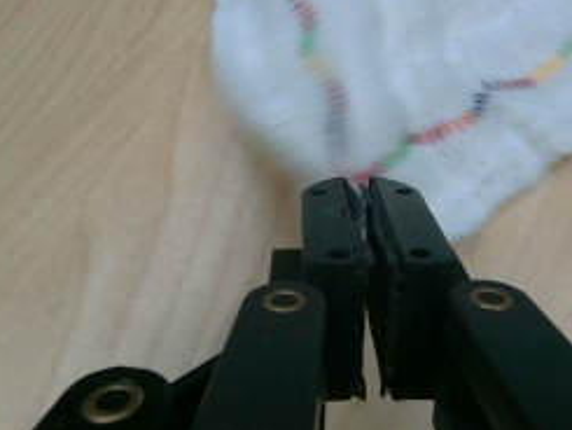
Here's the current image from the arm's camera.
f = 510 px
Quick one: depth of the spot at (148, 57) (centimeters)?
Depth: 16.9 cm.
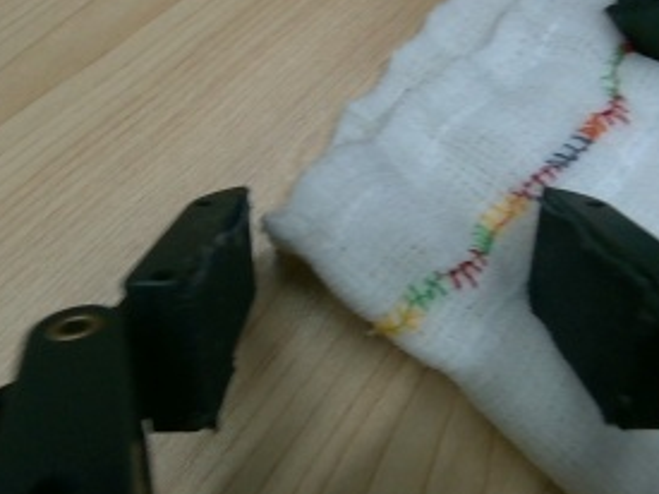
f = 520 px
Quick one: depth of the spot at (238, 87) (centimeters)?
Depth: 12.8 cm.
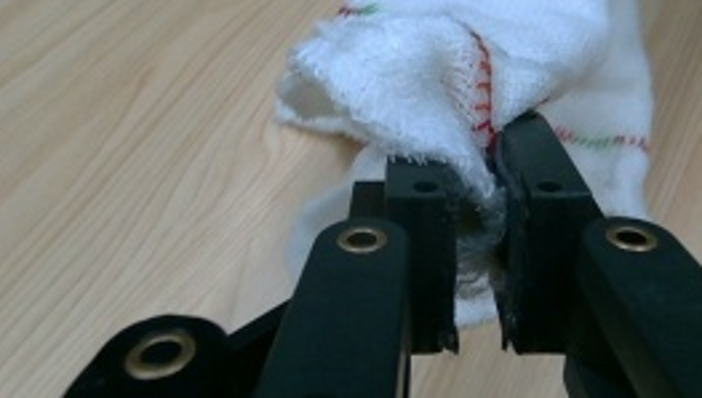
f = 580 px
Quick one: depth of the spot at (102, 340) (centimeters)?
Depth: 19.9 cm.
